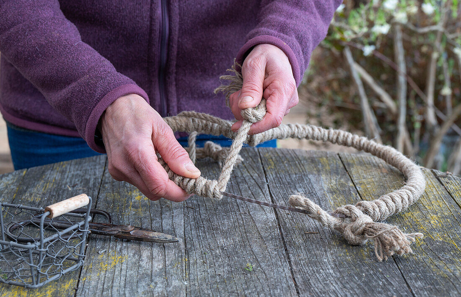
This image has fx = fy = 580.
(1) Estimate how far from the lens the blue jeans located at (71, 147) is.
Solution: About 77.7 cm
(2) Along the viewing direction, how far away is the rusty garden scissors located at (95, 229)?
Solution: About 55.1 cm
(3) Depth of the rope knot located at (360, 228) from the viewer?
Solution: About 53.2 cm
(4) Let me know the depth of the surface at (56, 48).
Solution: About 59.4 cm
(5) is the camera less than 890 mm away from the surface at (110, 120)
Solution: Yes
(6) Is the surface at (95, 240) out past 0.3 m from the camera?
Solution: Yes
